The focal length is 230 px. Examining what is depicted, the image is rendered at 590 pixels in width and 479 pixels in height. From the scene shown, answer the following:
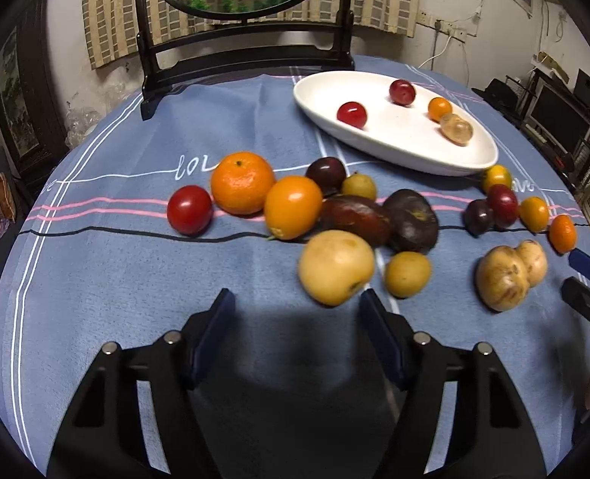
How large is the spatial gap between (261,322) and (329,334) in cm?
3.6

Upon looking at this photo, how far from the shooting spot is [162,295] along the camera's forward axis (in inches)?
4.69

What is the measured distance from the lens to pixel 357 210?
11.6cm

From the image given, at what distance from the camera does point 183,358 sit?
0.218 feet

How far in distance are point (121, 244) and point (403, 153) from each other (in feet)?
0.716

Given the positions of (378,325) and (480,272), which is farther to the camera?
(480,272)

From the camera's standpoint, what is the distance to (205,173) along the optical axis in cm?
17.4

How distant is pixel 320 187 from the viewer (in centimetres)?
15.8

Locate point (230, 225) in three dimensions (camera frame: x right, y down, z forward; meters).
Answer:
(-0.042, -0.009, 0.149)

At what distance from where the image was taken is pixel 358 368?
10.2 centimetres

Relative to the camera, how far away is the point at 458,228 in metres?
0.152

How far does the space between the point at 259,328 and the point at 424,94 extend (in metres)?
0.386

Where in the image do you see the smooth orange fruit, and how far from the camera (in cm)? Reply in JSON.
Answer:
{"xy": [293, 207], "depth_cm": 12.7}

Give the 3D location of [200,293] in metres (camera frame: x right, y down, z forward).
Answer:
(-0.054, 0.031, 0.123)

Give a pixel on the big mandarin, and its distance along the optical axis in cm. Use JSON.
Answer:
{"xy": [242, 182], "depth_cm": 13.8}

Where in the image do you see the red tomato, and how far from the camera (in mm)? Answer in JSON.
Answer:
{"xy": [190, 210], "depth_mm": 133}

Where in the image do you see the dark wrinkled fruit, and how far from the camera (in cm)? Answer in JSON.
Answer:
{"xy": [412, 220], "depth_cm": 12.9}

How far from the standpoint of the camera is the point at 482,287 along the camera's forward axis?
11.3cm

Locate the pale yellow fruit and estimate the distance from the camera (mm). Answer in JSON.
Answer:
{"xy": [336, 272], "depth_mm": 105}

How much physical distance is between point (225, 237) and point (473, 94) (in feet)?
2.201

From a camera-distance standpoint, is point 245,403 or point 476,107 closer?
point 245,403

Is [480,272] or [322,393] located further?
[480,272]
